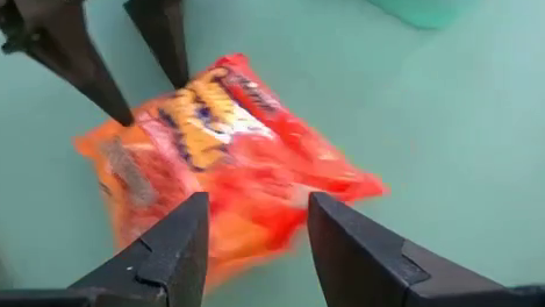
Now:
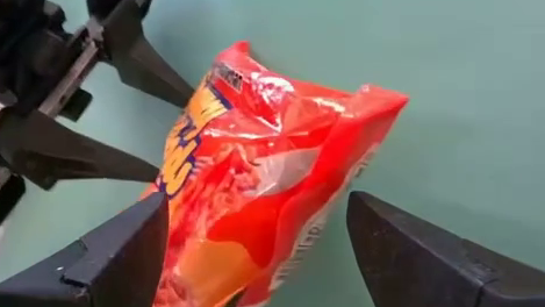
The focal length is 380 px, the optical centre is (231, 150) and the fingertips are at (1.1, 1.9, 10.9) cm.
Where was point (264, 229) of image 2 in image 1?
[287, 227]
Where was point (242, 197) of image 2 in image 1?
[276, 200]
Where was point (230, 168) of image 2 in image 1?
[269, 177]
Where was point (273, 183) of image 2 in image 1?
[303, 202]
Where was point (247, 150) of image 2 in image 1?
[284, 172]
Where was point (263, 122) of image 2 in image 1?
[297, 157]
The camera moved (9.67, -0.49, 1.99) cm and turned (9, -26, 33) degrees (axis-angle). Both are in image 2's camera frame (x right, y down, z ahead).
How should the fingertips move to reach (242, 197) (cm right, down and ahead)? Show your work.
Match in image 1: (276, 200)
Lens distortion: small
Without the rotation = (276, 200) rotated by (-9, 26, -33) degrees = (516, 179)
Disparity in x = 516 − 242 = 274 px
Pixels from centre = 516 − 231 = 285 px
Depth = (focal length × move right − pixels from centre × move ahead) / disparity = (380 × 9.67 − 285 × 1.99) / 274 = (3674.6 − 567.15) / 274 = 3107.45 / 274 = 11.3 cm
Right of the camera = (x − centre x) × depth / focal length = (242 − 231) × 11.3 / 380 = 0.3 cm
Down from the camera = (y − centre y) × depth / focal length = (197 − 150) × 11.3 / 380 = 1.4 cm
Offset = (right, down, depth) − fingertips = (0.3, 1.4, 11.3) − (1.1, 1.9, 10.9) = (-0.8, -0.5, 0.4) cm
Between the fingers? maybe
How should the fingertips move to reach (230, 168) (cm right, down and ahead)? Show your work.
Match in image 1: (269, 177)
Lens distortion: small
Without the rotation = (269, 177) rotated by (-9, 26, -33) degrees = (488, 160)
Disparity in x = 488 − 230 = 258 px
Pixels from centre = 488 − 231 = 257 px
Depth = (focal length × move right − pixels from centre × move ahead) / disparity = (380 × 9.67 − 257 × 1.99) / 258 = (3674.6 − 511.43) / 258 = 3163.17 / 258 = 12.3 cm
Right of the camera = (x − centre x) × depth / focal length = (230 − 231) × 12.3 / 380 = 0.0 cm
Down from the camera = (y − centre y) × depth / focal length = (168 − 150) × 12.3 / 380 = 0.6 cm
Offset = (right, down, depth) − fingertips = (0.0, 0.6, 12.3) − (1.1, 1.9, 10.9) = (-1.1, -1.3, 1.4) cm
Between the fingers? no
